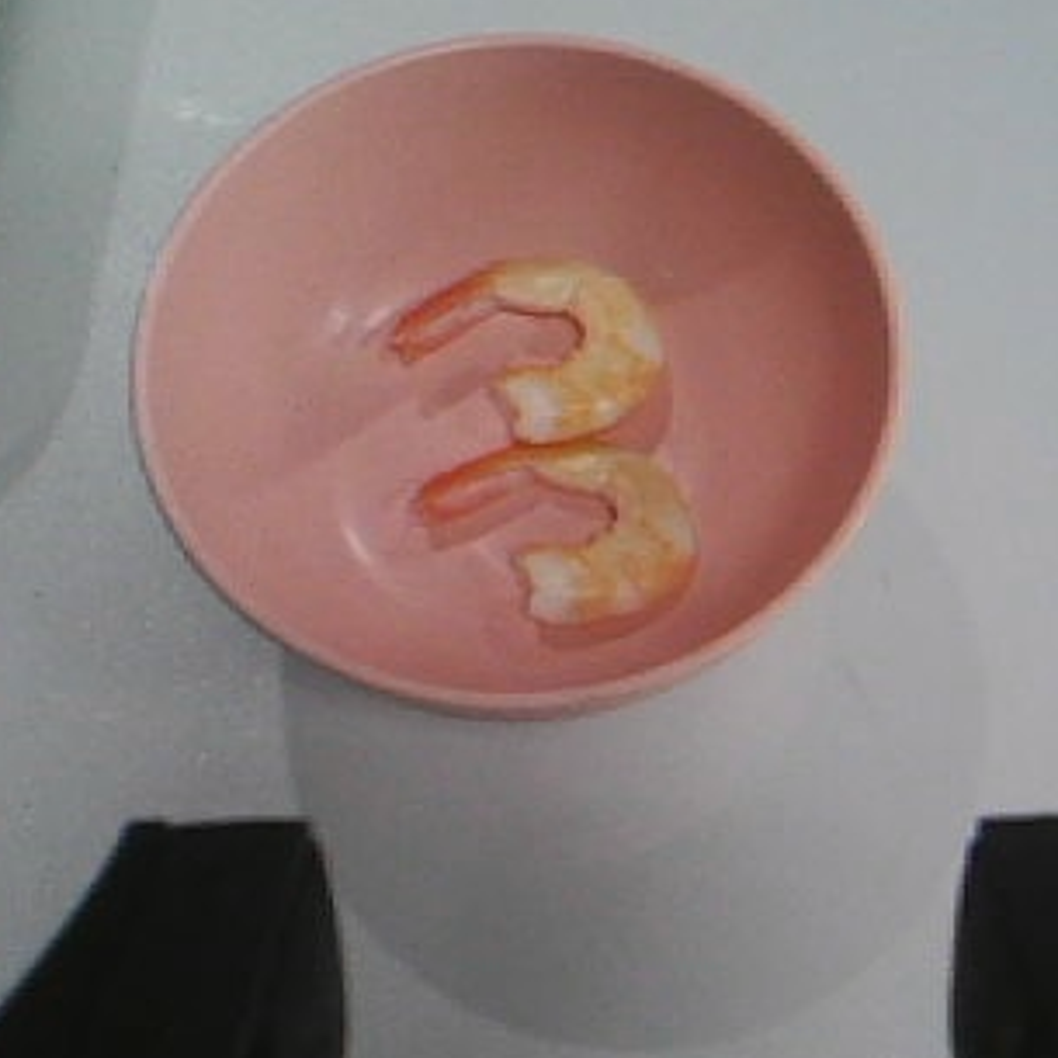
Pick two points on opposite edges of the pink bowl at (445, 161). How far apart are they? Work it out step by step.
Physical size: about 13.3 cm
Opposite edges: (137, 376), (896, 376)
Size in pixels = 896 - 137 = 759 px
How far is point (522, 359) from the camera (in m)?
0.353
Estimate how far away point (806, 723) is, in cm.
33.4
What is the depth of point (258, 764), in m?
0.331
